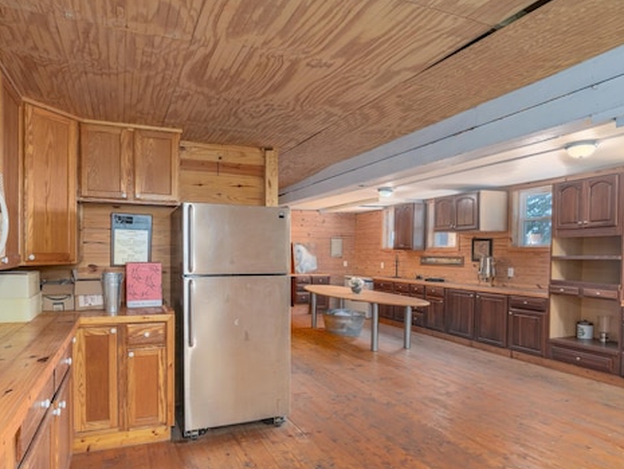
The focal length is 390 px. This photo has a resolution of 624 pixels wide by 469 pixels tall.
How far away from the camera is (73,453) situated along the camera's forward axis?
2.40m

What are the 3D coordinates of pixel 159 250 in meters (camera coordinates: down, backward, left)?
(0.14, -3.23, 1.31)

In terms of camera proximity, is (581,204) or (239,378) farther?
(581,204)

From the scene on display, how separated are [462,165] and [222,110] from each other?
289 cm

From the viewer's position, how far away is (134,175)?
2917 mm

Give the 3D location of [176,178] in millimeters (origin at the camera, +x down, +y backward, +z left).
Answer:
(-443, -3042, 1082)

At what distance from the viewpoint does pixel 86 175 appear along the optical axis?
109 inches

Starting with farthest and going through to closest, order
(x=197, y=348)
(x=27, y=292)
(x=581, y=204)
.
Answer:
(x=581, y=204)
(x=197, y=348)
(x=27, y=292)

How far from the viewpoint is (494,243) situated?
20.8 feet

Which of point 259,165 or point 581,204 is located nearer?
point 259,165

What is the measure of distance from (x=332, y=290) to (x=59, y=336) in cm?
476

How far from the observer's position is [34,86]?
2.21 meters

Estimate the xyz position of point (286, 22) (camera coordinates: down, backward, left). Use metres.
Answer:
(-0.89, -1.69, 0.12)

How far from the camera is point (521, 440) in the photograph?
9.75 ft

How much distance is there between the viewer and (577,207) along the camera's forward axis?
4751 mm

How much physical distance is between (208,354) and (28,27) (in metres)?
2.14

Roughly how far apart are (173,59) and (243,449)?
2.47 meters

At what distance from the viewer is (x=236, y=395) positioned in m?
2.83

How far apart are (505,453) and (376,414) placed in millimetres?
936

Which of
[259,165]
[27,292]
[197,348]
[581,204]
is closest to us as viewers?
[27,292]

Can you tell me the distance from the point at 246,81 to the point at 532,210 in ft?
16.5

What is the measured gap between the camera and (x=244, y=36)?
1.79 meters

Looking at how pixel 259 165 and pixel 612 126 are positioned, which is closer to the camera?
pixel 612 126
